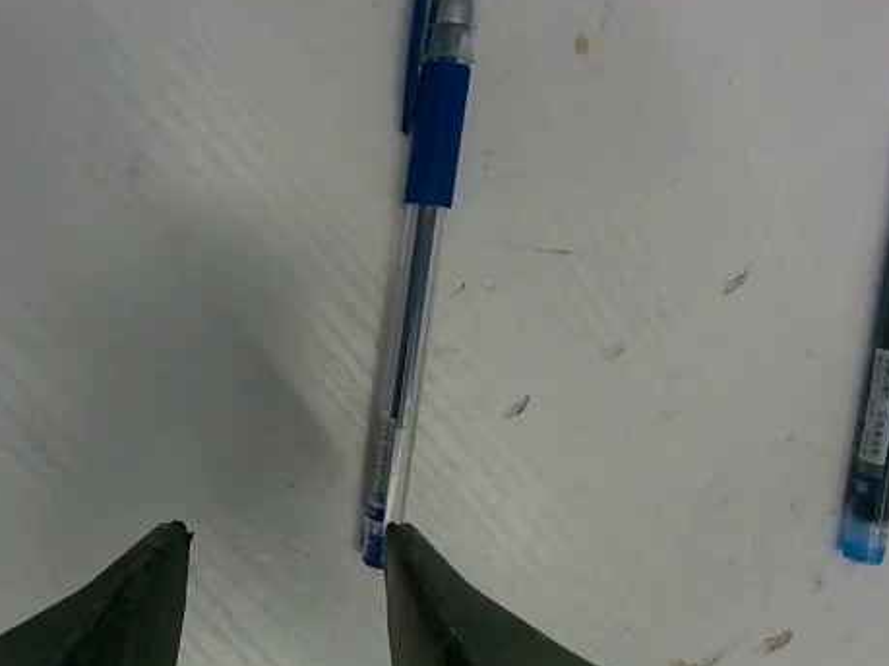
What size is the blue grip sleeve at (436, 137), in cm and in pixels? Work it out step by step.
True size ≈ 2.9 cm
Edge pixels: (427, 203), (447, 60)
Size in the image = sqrt((447 - 427)^2 + (203 - 60)^2) = 144 px
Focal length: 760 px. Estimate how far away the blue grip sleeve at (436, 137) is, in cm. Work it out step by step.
Distance from the camera = focal length * true size / size in the image = 760 * 2.9 / 144 = 15.3 cm
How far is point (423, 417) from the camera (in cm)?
17.9
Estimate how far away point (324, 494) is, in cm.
17.9
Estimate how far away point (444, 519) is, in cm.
18.5
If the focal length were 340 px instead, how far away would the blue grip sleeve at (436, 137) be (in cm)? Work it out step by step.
Distance from the camera = focal length * true size / size in the image = 340 * 2.9 / 144 = 6.8 cm
